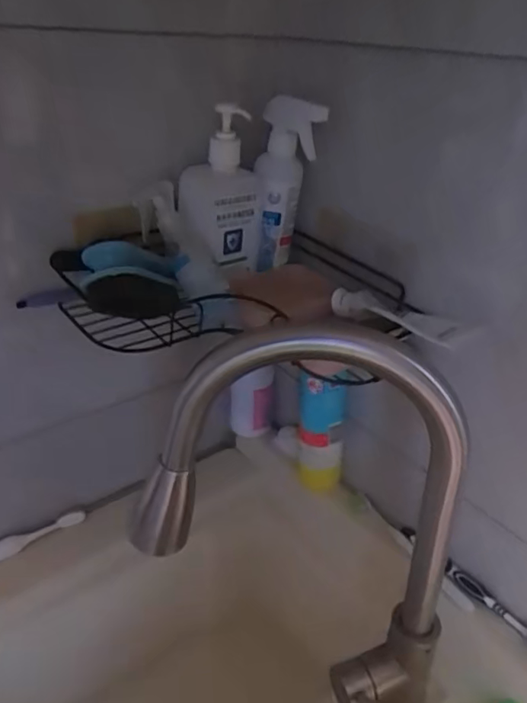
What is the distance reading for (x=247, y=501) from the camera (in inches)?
28.37

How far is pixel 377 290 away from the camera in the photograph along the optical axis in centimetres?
57.7

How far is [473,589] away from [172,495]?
0.361 m

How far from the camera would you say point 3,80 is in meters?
0.560

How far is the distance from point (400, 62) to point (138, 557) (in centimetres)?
61.4

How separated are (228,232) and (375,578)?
0.442 m

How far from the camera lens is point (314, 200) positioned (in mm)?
614

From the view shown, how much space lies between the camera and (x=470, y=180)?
1.764 feet

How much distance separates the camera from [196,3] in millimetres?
477

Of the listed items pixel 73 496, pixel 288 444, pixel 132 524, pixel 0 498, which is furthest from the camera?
pixel 288 444

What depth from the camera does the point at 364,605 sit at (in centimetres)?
65.7

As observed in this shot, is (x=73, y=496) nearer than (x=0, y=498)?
No

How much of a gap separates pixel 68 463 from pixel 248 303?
30.0 centimetres

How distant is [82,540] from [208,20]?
1.973 feet

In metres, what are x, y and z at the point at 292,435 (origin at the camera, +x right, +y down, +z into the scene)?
(0.040, 0.119, 0.771)

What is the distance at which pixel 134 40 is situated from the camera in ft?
1.706

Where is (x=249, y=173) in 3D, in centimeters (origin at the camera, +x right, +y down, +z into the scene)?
(-1.5, -19.0, 58.3)

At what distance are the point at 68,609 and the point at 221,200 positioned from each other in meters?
0.488

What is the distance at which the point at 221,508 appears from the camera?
0.718 metres

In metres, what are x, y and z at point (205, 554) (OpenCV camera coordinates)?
(-0.073, 0.256, 0.690)

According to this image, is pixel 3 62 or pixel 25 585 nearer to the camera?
pixel 3 62

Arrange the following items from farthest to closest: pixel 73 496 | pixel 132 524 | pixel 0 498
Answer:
pixel 73 496
pixel 0 498
pixel 132 524

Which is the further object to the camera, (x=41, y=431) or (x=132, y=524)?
(x=41, y=431)
